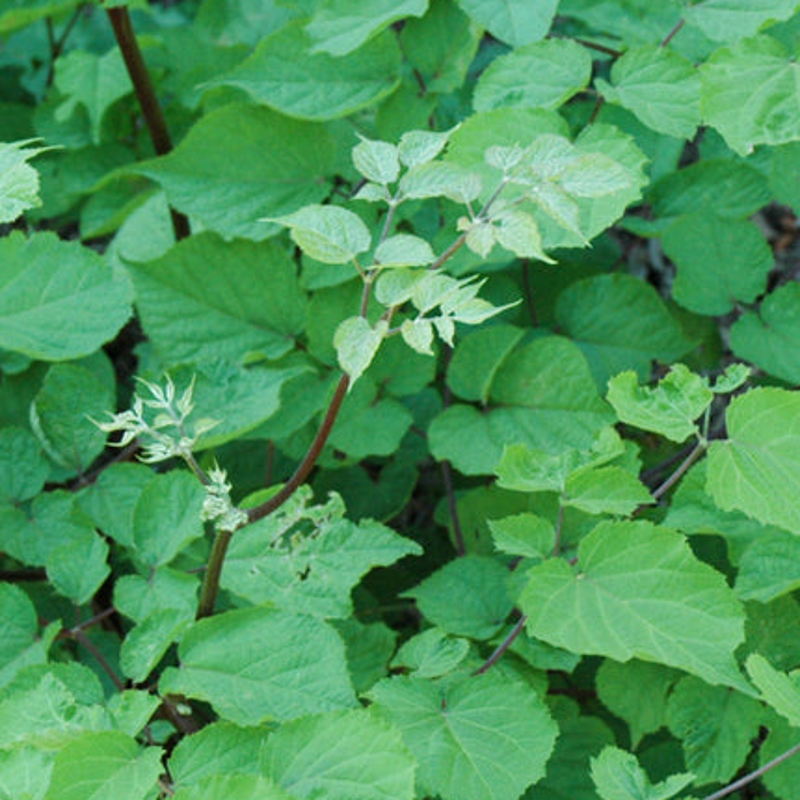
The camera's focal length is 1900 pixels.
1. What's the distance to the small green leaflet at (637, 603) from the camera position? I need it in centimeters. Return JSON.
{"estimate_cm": 108.0}
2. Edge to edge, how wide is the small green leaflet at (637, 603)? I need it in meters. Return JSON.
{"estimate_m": 0.079}
